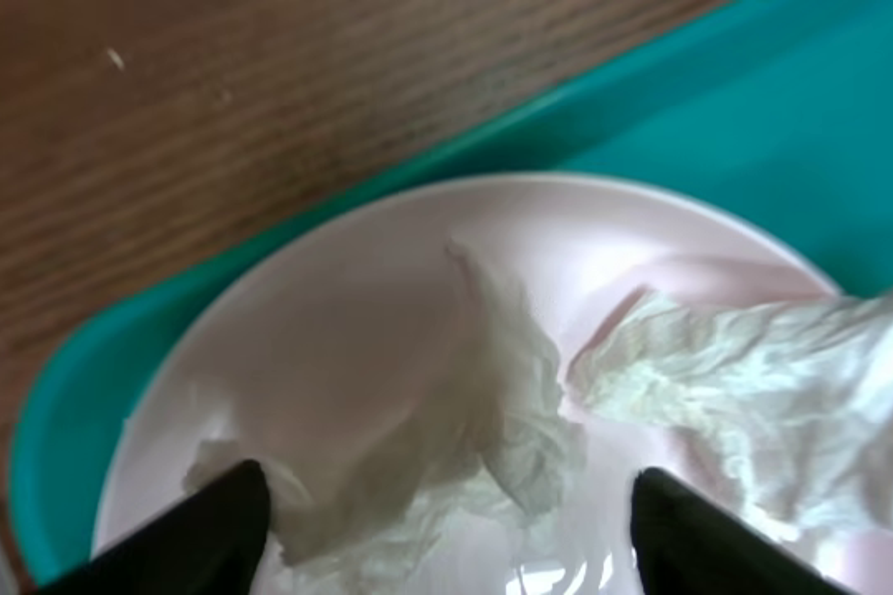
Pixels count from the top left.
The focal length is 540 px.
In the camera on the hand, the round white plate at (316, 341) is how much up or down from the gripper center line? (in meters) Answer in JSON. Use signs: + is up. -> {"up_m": 0.010}
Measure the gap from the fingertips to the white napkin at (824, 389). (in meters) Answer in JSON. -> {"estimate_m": 0.070}
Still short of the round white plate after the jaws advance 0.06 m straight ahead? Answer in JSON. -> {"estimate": false}
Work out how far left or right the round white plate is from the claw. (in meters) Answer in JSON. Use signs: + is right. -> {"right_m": -0.030}
